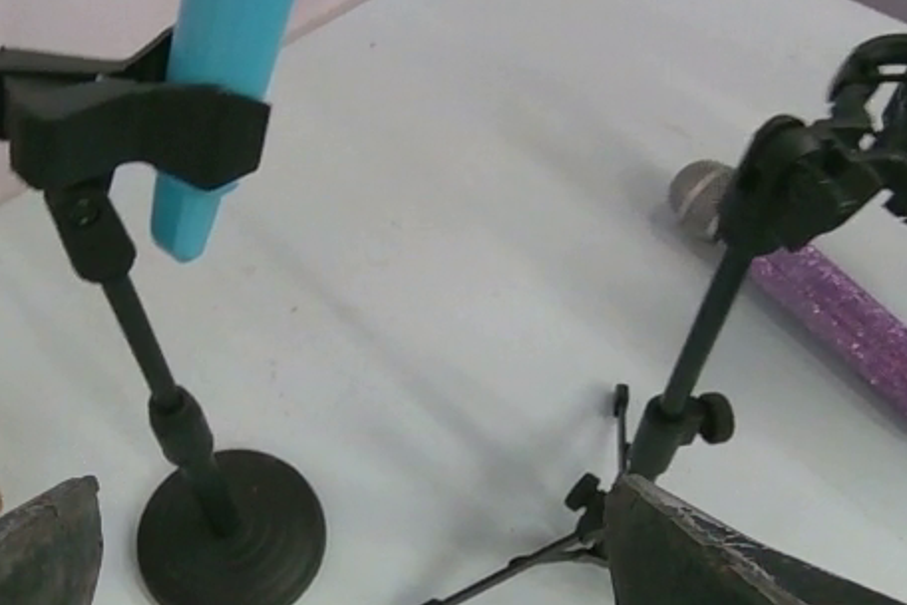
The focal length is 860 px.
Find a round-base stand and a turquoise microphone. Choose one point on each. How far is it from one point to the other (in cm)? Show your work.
Round-base stand: at (221, 580), depth ≈ 47.2 cm
Turquoise microphone: at (239, 12), depth ≈ 25.1 cm
Difference across the image ≈ 22.0 cm
Depth difference = 47.2 − 25.1 = 22.1 cm
Straight-line distance = √(difference across the image² + depth difference²) = √(22.0² + 22.1²) = 31.2 cm
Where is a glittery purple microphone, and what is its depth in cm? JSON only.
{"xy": [802, 281], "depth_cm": 54.0}
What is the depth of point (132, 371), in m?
0.576
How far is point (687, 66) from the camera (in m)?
0.715
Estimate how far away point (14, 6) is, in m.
0.618
